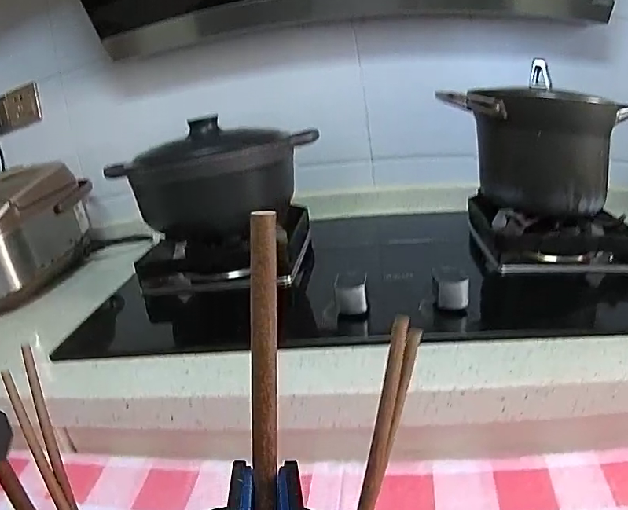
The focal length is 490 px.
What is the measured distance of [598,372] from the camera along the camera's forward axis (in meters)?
0.360

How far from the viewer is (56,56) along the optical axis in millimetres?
882

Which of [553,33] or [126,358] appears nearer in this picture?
[126,358]

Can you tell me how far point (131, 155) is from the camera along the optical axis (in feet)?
3.113

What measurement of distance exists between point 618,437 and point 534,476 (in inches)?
3.94

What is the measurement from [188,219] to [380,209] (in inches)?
15.57

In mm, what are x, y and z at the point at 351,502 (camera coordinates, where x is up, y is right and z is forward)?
(-209, 36, 376)

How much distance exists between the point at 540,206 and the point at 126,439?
54.5 centimetres

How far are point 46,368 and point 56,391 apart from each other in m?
0.064

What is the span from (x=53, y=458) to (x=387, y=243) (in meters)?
0.569

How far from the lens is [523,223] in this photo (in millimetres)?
564

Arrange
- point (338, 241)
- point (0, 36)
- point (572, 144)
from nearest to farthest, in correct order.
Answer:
point (572, 144)
point (338, 241)
point (0, 36)

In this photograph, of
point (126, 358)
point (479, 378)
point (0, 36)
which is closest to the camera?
point (479, 378)

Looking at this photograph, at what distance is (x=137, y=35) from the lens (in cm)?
76.4

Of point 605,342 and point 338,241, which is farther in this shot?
point 338,241

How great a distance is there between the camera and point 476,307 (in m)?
0.488

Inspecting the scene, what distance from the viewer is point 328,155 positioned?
91.7 cm

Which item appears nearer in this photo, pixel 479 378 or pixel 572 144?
pixel 479 378

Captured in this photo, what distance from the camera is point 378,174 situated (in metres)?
0.920

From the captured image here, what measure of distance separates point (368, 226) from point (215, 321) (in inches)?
14.12

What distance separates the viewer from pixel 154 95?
0.903 metres

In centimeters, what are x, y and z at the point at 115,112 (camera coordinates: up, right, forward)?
(31.1, -39.4, 92.0)

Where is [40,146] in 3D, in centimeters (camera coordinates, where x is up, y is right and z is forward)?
(27.3, -59.6, 95.3)
